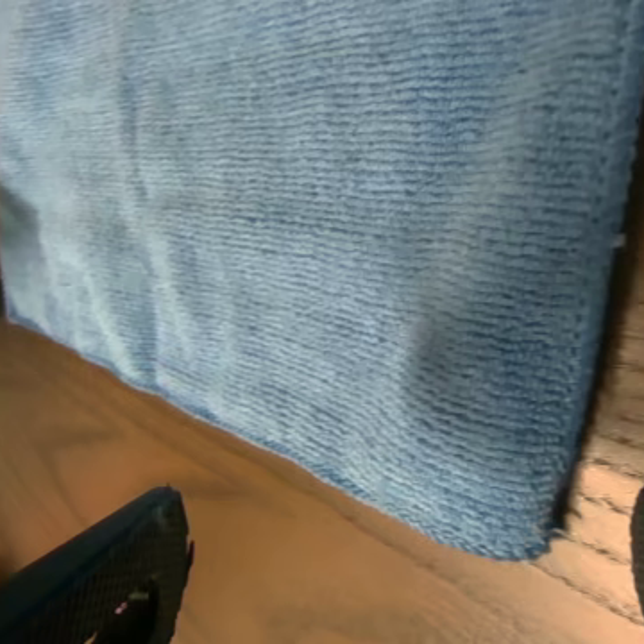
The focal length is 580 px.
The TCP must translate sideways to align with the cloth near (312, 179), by 0.02m left.
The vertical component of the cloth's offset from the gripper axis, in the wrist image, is 0.05m up.
